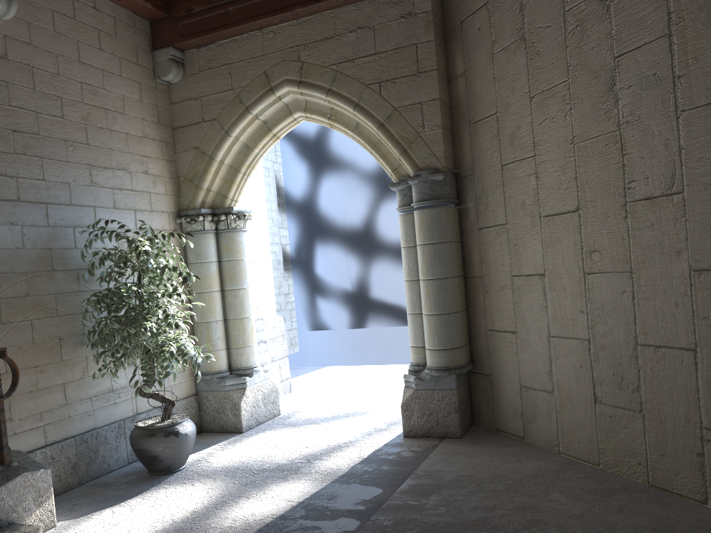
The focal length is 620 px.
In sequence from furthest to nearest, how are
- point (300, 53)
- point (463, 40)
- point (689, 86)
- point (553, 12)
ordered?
point (300, 53) > point (463, 40) > point (553, 12) > point (689, 86)

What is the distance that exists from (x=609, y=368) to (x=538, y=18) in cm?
191

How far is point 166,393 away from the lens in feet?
14.8

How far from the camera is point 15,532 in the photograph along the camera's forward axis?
2.76 m

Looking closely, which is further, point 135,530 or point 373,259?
point 373,259

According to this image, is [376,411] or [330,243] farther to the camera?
[330,243]

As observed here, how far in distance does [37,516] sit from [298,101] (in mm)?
3132

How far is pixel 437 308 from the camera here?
401 centimetres

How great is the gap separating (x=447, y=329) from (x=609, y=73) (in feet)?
5.85

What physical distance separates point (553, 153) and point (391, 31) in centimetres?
146

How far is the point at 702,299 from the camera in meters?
2.58

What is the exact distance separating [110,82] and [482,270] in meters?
2.83

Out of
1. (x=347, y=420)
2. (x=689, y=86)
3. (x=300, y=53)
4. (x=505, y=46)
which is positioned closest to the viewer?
(x=689, y=86)

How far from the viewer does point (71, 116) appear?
3885 mm

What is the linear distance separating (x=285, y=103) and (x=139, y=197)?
4.11 feet

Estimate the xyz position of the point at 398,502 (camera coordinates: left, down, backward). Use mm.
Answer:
(-210, 1017, -3021)

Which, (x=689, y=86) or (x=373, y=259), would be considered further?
(x=373, y=259)

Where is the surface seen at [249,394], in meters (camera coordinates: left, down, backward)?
(0.82, 0.77, -4.79)

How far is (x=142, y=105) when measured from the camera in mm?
4489

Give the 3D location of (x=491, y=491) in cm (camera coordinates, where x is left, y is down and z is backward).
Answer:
(-68, 97, -306)

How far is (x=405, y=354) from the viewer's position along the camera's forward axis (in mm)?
10642

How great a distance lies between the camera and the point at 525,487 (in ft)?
10.1

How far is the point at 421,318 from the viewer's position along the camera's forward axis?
167 inches
